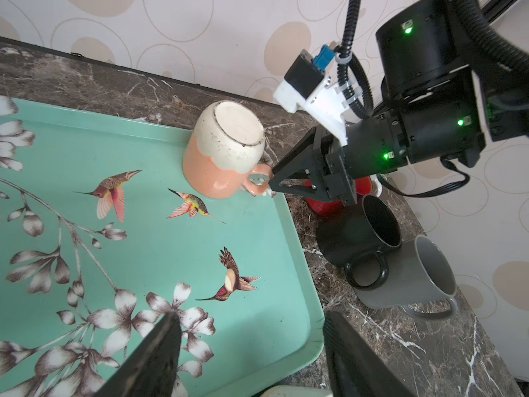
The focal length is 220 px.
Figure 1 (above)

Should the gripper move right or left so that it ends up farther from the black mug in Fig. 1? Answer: left
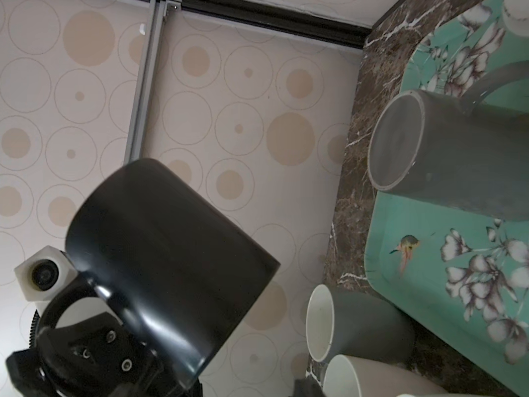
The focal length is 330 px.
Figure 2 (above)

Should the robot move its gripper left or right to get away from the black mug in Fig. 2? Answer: right
